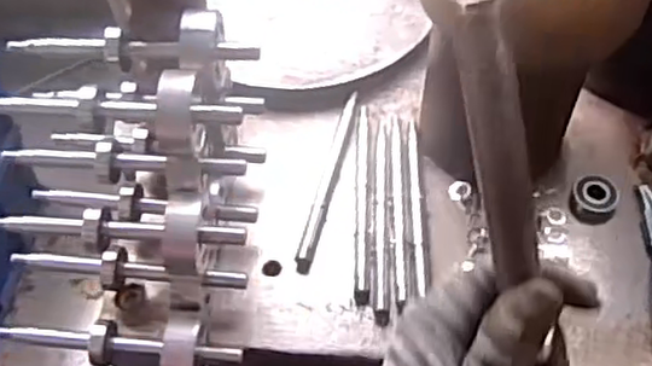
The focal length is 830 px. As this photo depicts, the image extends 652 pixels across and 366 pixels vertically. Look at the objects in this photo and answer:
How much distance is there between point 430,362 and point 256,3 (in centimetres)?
43.7

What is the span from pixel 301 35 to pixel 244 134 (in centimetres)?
10.4

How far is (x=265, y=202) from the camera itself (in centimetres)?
64.1

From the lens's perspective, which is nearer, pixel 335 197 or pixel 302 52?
pixel 335 197

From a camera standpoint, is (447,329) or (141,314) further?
(141,314)

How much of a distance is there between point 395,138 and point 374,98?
53 mm

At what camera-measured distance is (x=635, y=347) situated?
558mm

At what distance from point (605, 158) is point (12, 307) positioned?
2.488 ft

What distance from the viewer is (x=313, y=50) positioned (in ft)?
2.27

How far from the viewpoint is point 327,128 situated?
2.165 ft

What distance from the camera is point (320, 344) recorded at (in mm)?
563

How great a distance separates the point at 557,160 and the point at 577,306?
26.8 cm

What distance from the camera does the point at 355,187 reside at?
2.050 feet

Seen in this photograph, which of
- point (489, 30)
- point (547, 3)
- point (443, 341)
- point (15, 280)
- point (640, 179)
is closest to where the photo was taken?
point (489, 30)

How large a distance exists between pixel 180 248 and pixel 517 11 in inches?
9.44

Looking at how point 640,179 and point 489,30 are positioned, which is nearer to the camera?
point 489,30

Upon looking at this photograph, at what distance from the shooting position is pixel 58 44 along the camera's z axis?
55.5cm

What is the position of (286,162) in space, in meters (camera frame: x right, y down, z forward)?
(-0.031, -0.016, 0.650)

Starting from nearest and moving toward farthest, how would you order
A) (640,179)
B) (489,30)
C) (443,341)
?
(489,30) → (443,341) → (640,179)

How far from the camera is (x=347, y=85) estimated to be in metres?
0.67

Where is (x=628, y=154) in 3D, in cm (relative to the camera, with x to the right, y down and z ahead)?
(24.0, -2.3, 65.3)

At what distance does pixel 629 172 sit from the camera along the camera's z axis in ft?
2.09

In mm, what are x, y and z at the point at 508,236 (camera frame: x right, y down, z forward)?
(79, 23, 358)
